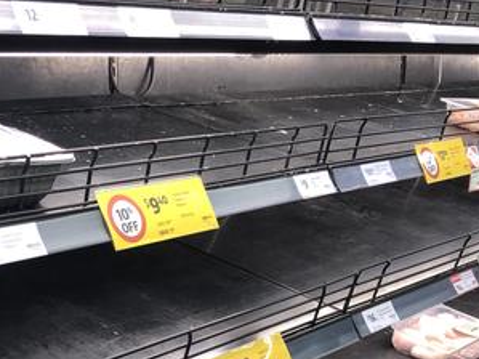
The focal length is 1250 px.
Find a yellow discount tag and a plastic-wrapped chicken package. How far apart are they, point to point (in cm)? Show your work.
Yellow discount tag: at (156, 212), depth ≈ 121.0 cm
Plastic-wrapped chicken package: at (446, 337), depth ≈ 204.3 cm
Offset across the image ≈ 52.1 cm
Depth offset = 204.3 - 121.0 = 83.3 cm
Straight-line distance = √(offset across the image² + depth offset²) = √(52.1² + 83.3²) = 98.3 cm
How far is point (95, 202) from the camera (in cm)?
116.6
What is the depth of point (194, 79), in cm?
188.5
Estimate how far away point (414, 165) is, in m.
1.637
